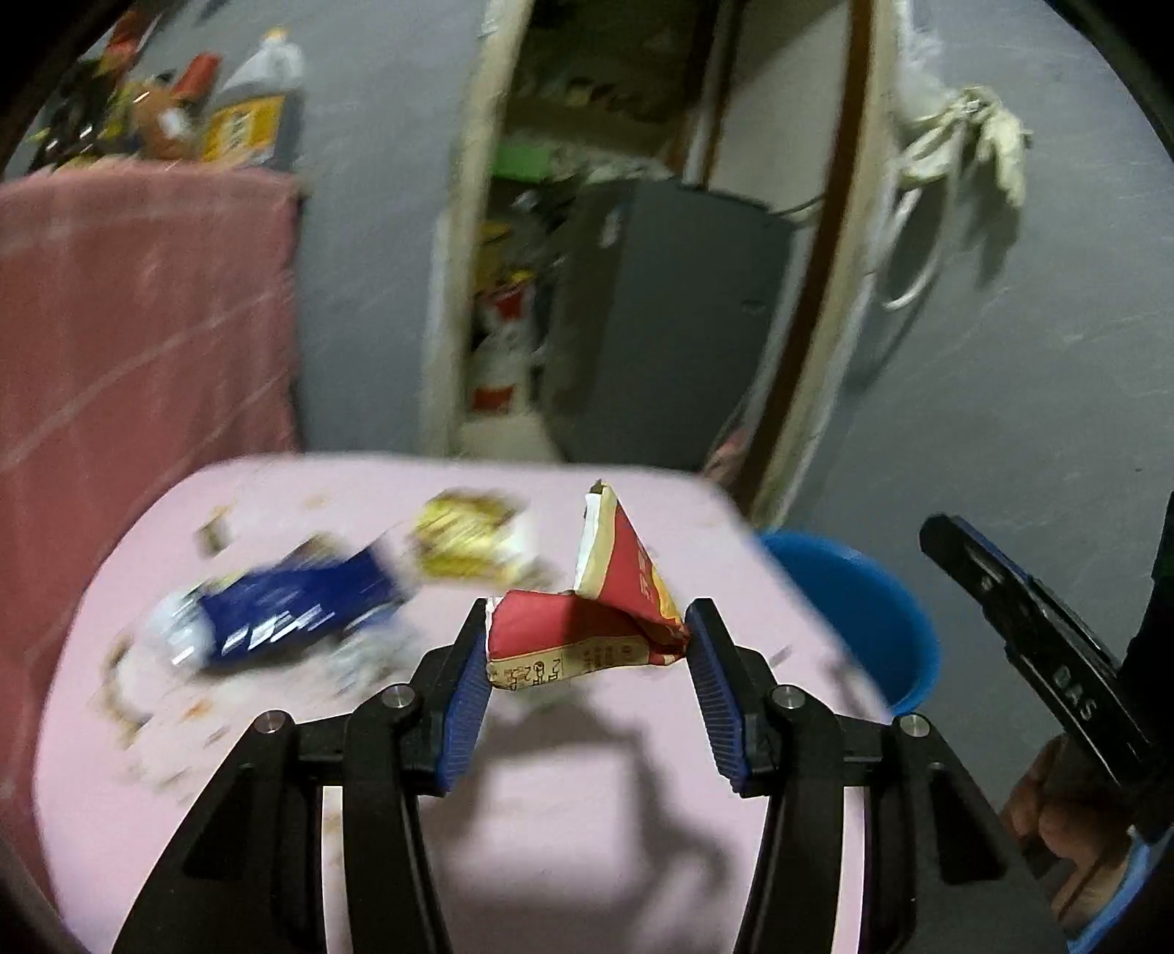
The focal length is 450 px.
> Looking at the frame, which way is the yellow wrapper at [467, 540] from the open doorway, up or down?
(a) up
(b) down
b
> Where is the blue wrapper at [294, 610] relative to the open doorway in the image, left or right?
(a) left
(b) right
a
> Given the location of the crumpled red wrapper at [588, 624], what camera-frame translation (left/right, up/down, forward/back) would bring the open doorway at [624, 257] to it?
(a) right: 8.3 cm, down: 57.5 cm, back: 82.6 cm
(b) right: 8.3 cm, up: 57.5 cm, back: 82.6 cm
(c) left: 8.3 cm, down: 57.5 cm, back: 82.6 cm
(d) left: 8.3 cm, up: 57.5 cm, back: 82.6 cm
c
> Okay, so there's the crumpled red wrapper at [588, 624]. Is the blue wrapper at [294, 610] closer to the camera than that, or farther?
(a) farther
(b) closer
a
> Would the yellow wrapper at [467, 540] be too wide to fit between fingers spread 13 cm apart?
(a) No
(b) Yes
a
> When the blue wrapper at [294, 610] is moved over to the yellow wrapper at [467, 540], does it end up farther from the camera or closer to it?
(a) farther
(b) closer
a
